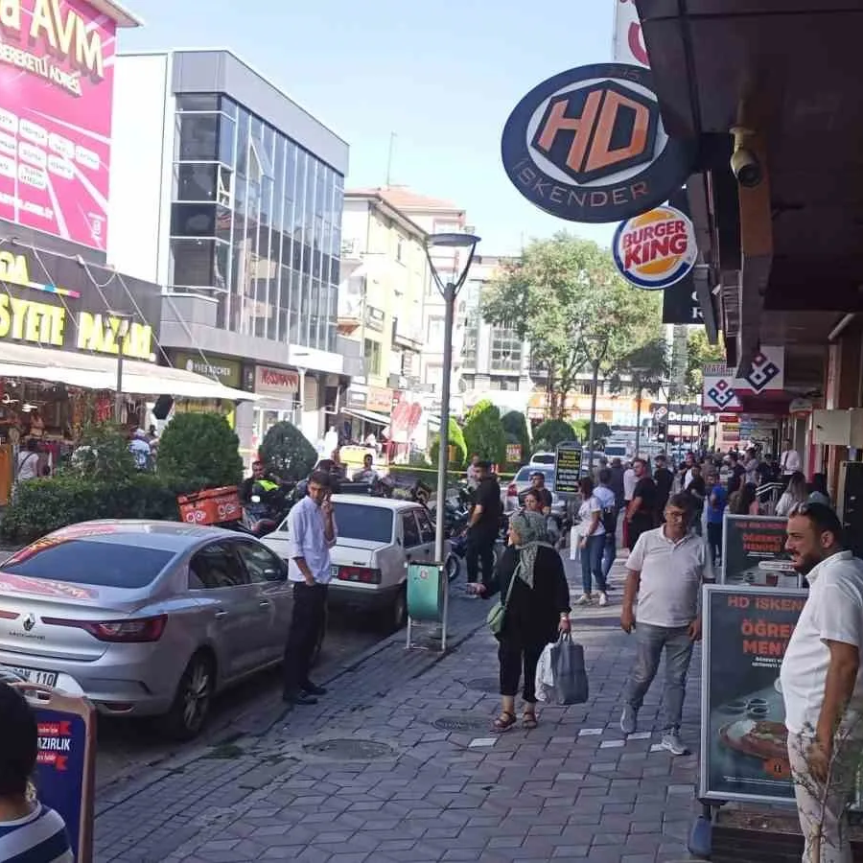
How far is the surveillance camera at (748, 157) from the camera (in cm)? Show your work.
Opposite edges: (735, 127), (754, 187)
Actual span: about 22.8 cm
Span in the image = sqrt((754 - 735)^2 + (187 - 127)^2) = 63 px
Focal length: about 1210 px
Depth = focal length * actual span / span in the image = 1210 * 22.8 / 63 = 437.9 cm
